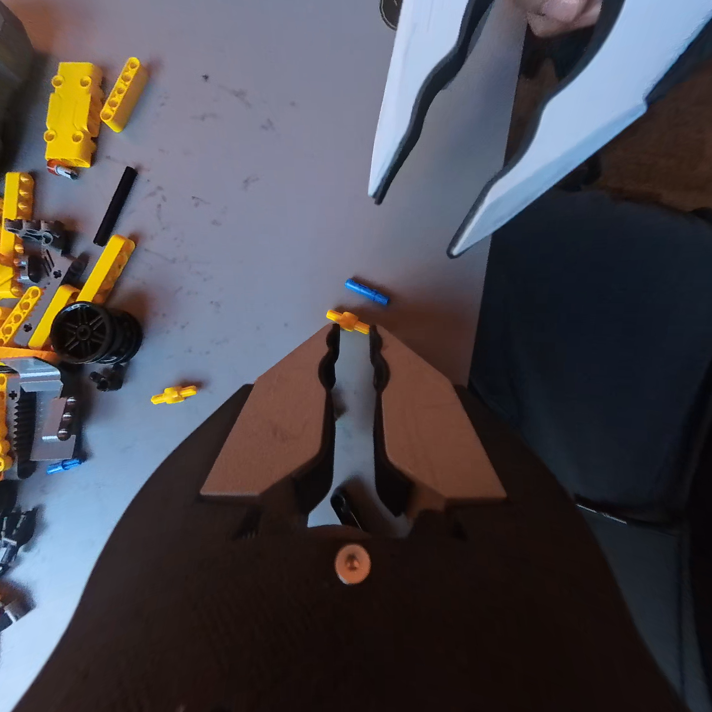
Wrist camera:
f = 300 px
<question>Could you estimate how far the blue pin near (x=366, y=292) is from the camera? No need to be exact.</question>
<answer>15 cm</answer>
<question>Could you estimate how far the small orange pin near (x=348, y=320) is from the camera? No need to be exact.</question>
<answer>15 cm</answer>
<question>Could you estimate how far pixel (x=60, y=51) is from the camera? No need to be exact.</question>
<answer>18 cm</answer>
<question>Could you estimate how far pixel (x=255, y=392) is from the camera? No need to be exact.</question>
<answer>9 cm</answer>
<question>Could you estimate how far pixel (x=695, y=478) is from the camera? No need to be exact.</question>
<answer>21 cm</answer>
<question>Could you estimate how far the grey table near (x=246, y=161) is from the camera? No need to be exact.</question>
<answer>17 cm</answer>
